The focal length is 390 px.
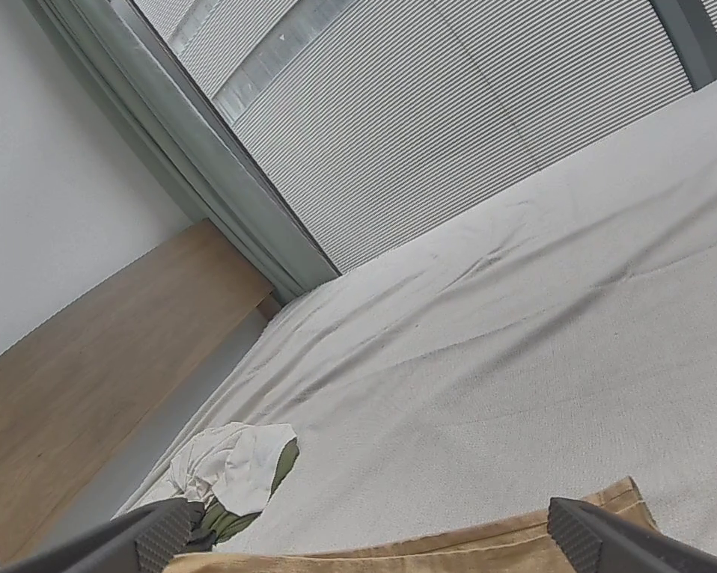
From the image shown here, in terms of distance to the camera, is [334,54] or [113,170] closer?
[334,54]

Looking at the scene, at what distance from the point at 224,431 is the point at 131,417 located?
496mm

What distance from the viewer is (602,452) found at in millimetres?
240

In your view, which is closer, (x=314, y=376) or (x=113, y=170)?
(x=314, y=376)

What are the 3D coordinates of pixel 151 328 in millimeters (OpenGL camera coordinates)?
(-634, -121, -1098)

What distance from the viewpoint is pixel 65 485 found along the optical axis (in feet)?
2.41

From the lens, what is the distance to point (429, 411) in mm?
422

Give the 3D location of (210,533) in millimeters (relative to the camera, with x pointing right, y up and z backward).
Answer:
(-208, -340, -458)

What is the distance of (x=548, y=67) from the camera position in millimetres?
930

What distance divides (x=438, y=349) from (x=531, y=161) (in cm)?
81.7

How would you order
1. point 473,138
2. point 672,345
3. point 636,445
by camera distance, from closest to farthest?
point 636,445, point 672,345, point 473,138

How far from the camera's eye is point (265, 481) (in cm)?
49.7

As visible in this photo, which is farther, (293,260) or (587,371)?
(293,260)

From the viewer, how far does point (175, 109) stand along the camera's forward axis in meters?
1.22

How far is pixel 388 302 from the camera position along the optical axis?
0.82 metres

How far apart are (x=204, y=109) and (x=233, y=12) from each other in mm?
365

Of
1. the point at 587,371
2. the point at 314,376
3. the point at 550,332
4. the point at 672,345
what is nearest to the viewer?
the point at 672,345

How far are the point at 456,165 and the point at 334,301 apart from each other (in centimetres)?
55.9

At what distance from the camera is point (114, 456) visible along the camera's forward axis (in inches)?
33.64

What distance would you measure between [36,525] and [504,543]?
1.02 m

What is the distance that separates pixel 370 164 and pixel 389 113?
181 mm

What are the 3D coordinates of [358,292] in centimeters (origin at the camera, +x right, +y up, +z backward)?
(0.0, -1.6, -103.0)

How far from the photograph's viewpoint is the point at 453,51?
1.00 meters
